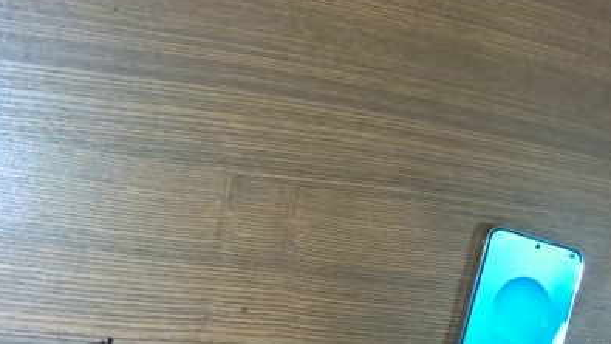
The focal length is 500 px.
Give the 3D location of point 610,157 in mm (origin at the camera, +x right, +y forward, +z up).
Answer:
(208, 321, 11)

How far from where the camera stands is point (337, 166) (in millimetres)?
296

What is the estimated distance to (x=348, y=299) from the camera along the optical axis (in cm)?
29.2

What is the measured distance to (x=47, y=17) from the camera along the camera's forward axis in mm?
280

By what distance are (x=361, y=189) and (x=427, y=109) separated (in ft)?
0.214

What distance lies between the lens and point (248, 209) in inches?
11.34

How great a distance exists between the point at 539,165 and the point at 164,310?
0.803 feet

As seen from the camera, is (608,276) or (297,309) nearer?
(297,309)

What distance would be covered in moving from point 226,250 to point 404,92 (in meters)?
0.140

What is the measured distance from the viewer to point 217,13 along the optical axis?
29.2 cm

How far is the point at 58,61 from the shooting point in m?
0.280

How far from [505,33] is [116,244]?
26.5cm

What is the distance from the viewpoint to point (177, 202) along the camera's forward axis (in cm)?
28.3

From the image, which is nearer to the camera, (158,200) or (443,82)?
(158,200)

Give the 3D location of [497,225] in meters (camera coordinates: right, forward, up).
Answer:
(0.123, 0.307, -0.034)

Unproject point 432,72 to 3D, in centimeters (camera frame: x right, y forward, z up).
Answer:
(7.9, 30.7, 6.2)

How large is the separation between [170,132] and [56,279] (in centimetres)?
9.6

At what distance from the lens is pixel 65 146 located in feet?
0.912

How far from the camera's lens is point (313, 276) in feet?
0.954

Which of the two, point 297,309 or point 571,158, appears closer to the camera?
point 297,309

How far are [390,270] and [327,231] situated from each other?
0.150ft
